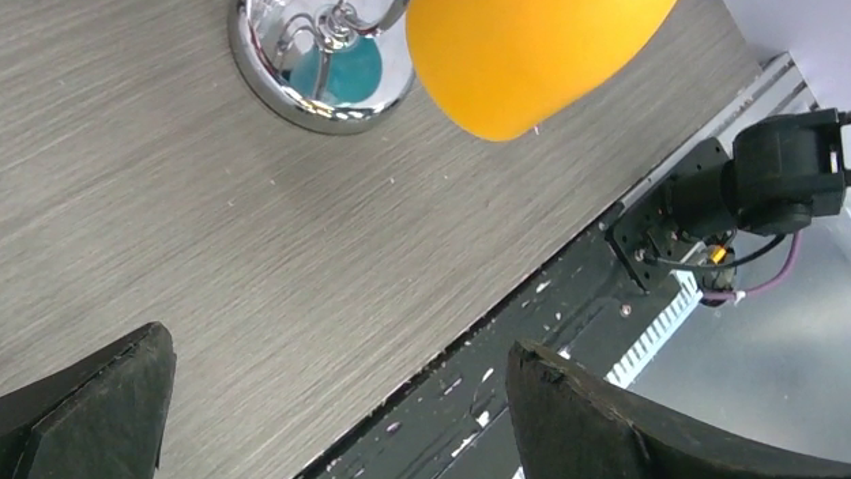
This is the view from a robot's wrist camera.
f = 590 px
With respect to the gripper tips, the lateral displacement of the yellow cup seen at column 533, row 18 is 6.8cm to the right.
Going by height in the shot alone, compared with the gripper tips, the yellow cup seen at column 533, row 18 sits higher.
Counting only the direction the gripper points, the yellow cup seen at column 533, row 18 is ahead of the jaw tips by 12.4cm.
